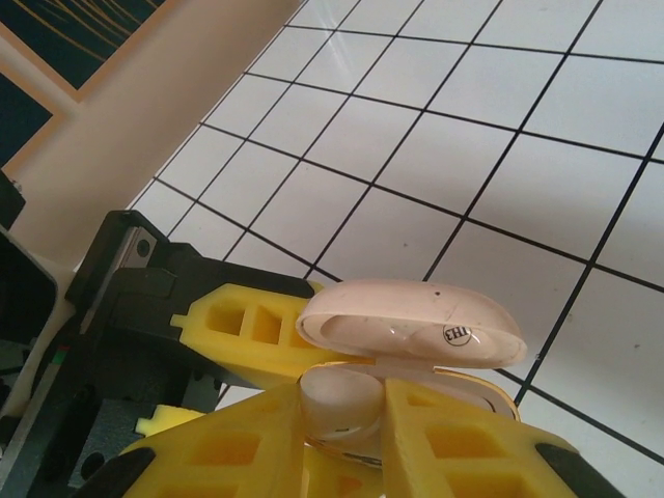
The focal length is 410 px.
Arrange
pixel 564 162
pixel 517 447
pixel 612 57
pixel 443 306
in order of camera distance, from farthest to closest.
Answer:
pixel 612 57, pixel 564 162, pixel 443 306, pixel 517 447

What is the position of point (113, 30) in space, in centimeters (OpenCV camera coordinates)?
(-28.0, -28.6, 52.1)

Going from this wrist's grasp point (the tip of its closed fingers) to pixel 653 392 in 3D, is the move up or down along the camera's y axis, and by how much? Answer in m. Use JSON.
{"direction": "down", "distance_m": 0.049}

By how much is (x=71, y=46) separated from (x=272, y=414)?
1.946ft

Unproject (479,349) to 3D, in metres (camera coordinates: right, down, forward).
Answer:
(0.036, 0.023, 0.099)

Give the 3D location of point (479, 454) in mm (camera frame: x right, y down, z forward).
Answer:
(25, 35, 70)

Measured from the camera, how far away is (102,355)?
0.11m

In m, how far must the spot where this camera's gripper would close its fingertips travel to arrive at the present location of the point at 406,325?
0.02

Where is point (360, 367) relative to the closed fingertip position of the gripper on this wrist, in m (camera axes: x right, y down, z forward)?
(0.005, -0.006, 0.007)

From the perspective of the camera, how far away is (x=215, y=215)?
0.47 m

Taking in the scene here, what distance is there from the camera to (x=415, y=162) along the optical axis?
15.57 inches

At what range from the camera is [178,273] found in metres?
0.12

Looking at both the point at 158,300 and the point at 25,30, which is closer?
the point at 158,300

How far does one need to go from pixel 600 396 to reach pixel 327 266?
0.741 ft

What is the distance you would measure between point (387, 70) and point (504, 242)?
265mm

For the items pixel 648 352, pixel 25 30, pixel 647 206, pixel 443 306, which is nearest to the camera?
pixel 443 306

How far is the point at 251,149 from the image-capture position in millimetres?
502

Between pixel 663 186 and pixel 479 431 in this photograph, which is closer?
pixel 479 431

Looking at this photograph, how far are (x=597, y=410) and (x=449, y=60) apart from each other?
0.36m

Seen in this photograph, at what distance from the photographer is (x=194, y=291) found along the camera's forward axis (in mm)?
115

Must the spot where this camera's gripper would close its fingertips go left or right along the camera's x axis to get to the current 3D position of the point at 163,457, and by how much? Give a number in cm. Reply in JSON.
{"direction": "left", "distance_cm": 2.8}

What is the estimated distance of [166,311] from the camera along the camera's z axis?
0.370ft

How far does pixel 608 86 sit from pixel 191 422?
426mm

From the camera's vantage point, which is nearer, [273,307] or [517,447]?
[517,447]

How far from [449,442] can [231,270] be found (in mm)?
75

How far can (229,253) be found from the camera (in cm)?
43.3

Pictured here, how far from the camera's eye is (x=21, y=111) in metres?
0.48
